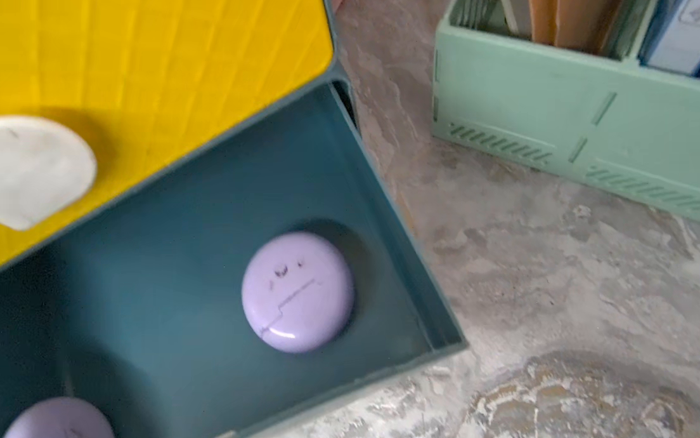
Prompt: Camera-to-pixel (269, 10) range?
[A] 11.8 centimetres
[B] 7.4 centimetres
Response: [A] 11.8 centimetres

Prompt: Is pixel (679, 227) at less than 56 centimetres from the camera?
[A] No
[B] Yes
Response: [B] Yes

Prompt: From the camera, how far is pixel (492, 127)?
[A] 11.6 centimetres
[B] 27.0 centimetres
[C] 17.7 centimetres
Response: [B] 27.0 centimetres

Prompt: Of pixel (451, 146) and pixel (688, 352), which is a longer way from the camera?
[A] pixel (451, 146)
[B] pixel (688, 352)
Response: [A] pixel (451, 146)

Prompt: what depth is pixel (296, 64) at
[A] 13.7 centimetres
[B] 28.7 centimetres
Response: [A] 13.7 centimetres

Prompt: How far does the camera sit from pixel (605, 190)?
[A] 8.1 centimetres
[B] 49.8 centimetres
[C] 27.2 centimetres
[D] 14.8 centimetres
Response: [C] 27.2 centimetres

